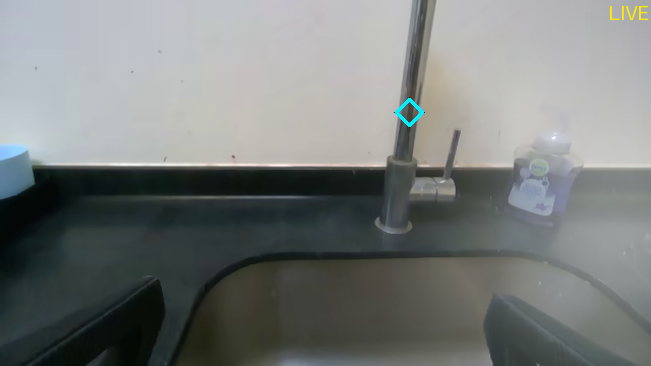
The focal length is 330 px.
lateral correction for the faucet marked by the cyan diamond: Right.
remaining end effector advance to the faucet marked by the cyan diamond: 295 millimetres.
